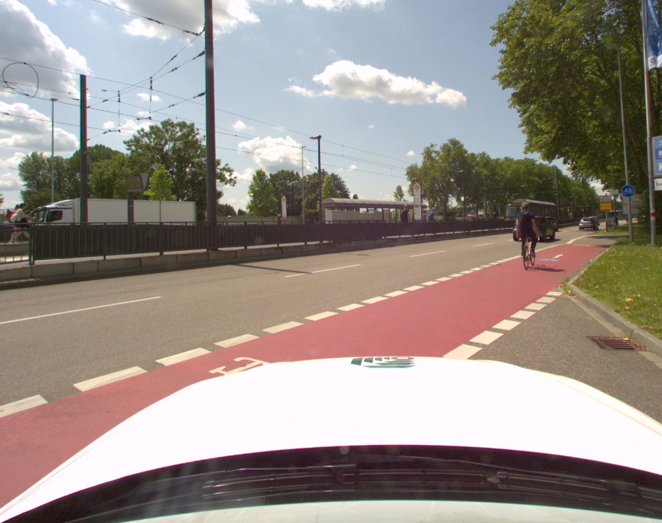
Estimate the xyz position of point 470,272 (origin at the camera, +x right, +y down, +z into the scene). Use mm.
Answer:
(3692, 286, 9957)

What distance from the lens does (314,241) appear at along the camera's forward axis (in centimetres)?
1742

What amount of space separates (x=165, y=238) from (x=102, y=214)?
24.1 metres

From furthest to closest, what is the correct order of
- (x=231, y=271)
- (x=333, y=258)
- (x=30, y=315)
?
(x=333, y=258)
(x=231, y=271)
(x=30, y=315)

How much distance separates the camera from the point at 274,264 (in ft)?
41.7

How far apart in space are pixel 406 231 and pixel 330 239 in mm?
6186

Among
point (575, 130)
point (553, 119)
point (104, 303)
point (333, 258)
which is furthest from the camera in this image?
point (575, 130)

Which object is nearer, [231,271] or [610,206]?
[231,271]

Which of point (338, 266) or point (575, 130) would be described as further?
point (575, 130)

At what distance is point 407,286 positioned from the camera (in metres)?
8.44

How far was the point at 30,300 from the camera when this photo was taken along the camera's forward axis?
7.91m

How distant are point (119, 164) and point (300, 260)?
174ft

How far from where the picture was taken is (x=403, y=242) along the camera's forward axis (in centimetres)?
2058

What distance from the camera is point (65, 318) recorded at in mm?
6465

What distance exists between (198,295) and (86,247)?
14.6 ft

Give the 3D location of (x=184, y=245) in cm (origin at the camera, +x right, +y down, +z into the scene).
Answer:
(-428, -53, 1222)

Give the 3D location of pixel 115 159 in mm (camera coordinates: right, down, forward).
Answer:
(-29203, -14119, 55996)

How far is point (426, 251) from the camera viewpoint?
16.3 metres

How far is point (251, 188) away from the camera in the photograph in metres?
51.0

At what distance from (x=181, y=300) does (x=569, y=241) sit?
21.8 m

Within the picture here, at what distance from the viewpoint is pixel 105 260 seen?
10747 mm

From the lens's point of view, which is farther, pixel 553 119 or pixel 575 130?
pixel 575 130

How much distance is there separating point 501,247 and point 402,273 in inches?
380
